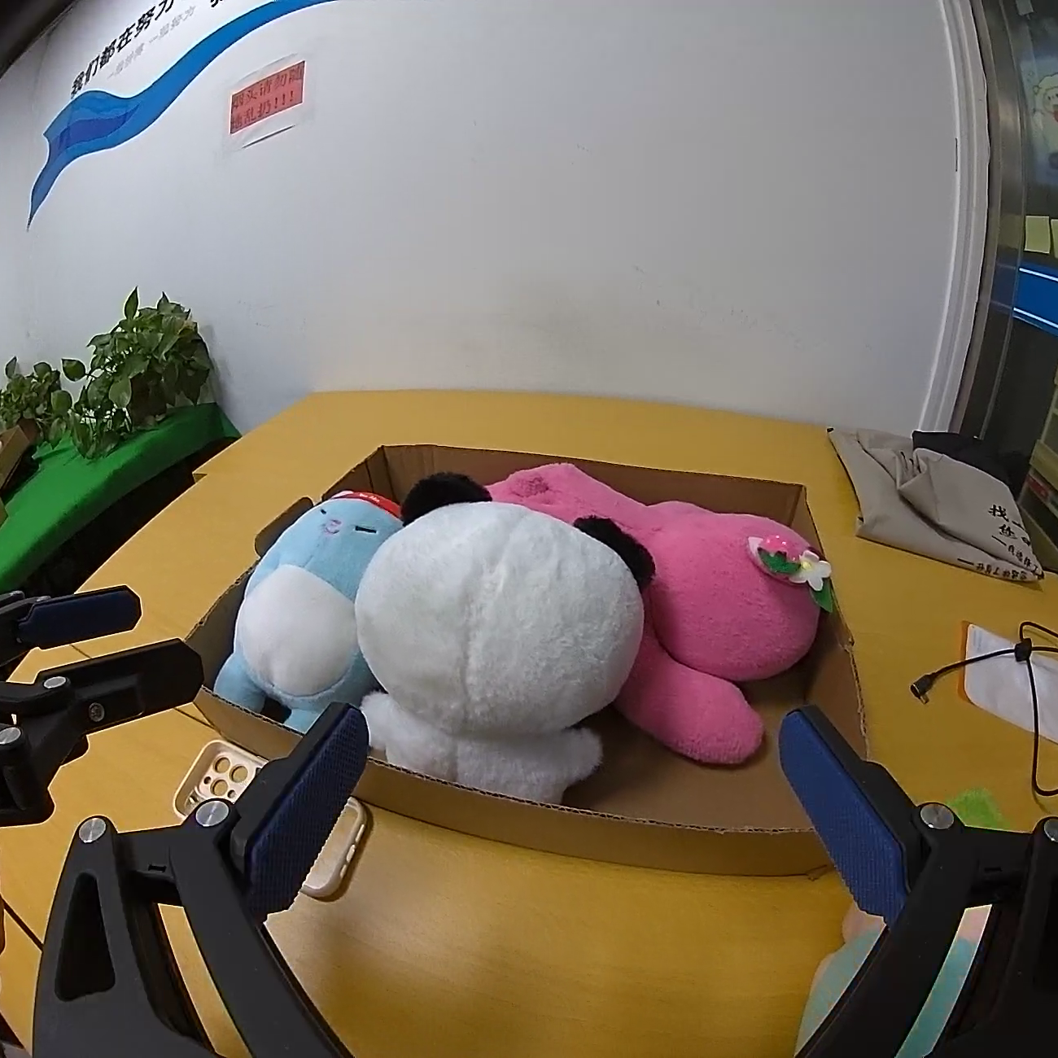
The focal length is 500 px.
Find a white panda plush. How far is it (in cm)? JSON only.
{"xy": [499, 643], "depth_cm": 21.2}
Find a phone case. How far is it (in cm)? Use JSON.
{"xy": [214, 781], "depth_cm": 26.2}
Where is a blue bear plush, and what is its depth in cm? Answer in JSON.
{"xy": [295, 618], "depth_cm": 26.7}
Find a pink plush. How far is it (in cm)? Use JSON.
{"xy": [710, 602], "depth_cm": 29.6}
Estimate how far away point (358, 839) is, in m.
0.25
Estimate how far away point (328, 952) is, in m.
0.19
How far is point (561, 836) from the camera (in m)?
0.23
